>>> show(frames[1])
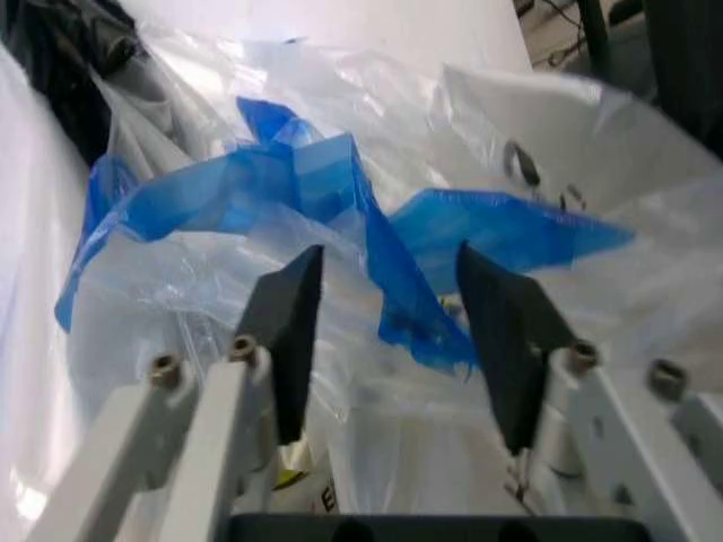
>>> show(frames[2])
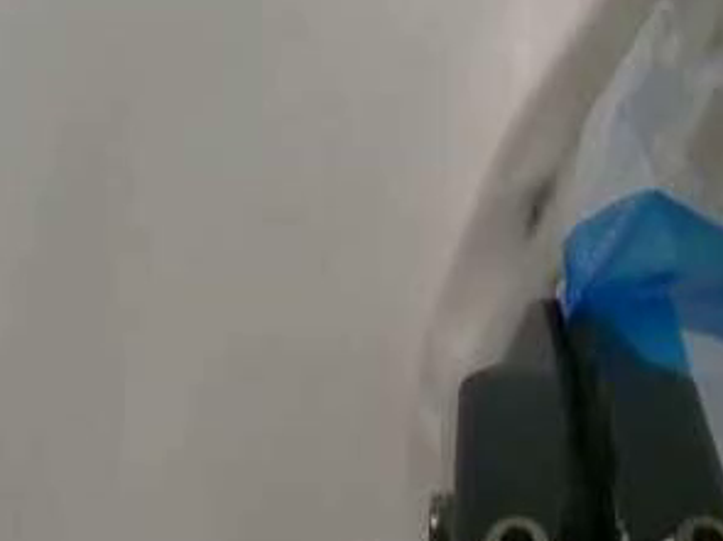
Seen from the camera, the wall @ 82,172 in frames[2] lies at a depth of 42.4 cm.
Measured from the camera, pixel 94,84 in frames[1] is 19.2 cm away.
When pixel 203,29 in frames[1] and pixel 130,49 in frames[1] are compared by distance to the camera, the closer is pixel 130,49 in frames[1].
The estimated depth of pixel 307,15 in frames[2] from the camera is 40.0 cm.
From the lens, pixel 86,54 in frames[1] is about 19.0 cm away.
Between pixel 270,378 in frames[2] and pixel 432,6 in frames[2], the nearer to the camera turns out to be pixel 432,6 in frames[2].
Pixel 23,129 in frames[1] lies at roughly 19.5 cm from the camera.
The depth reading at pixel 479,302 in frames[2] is 43.1 cm.
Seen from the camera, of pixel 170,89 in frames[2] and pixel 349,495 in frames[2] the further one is pixel 349,495 in frames[2].
